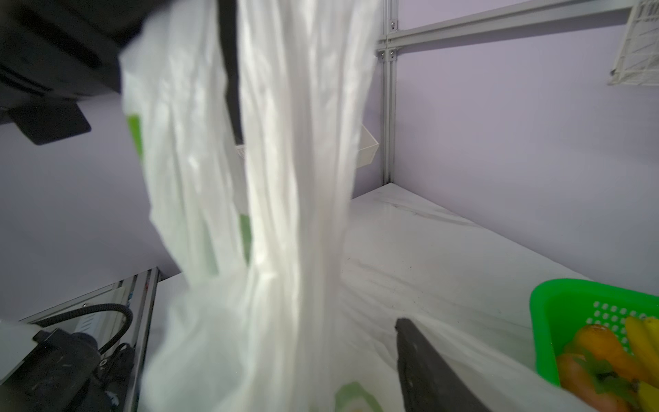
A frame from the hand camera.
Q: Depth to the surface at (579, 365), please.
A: around 230 millimeters
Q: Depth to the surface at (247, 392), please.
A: around 69 millimeters
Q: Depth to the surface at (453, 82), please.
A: around 524 millimeters
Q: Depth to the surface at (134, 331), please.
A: around 432 millimeters
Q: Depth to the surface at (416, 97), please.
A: around 624 millimeters
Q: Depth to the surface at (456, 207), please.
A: around 611 millimeters
